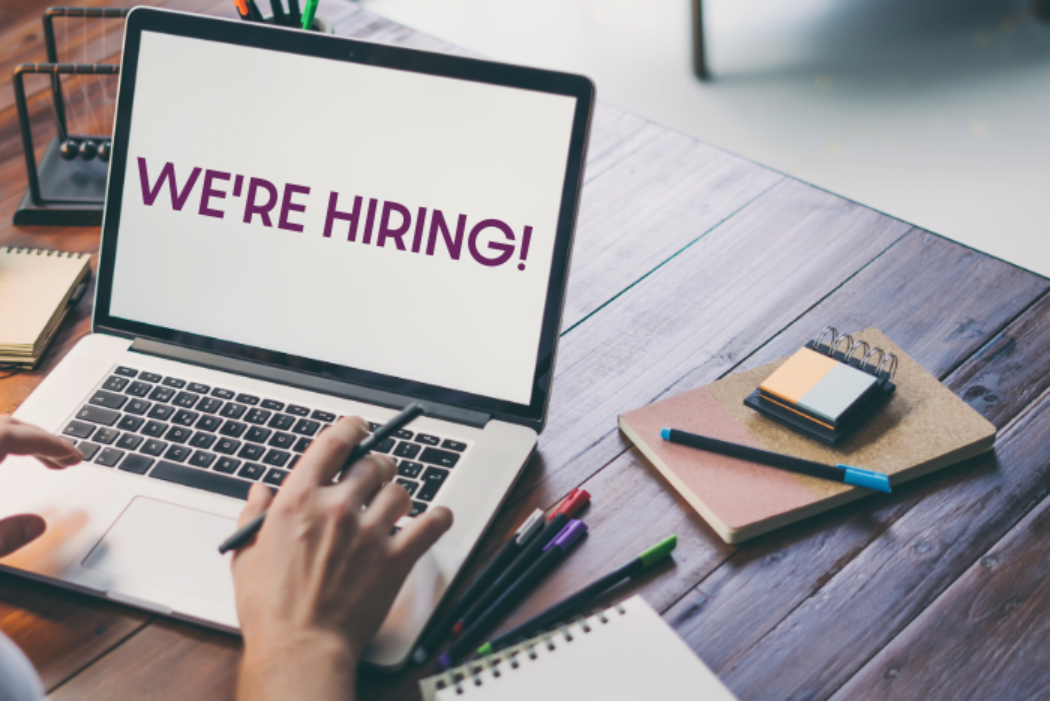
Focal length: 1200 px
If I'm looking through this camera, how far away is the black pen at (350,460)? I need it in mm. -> 739
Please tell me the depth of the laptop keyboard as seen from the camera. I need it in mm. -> 822
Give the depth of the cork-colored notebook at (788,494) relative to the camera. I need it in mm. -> 781
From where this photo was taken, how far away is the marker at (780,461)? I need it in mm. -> 798
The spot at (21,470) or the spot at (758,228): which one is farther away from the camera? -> spot at (758,228)
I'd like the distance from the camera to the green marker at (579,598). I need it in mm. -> 737
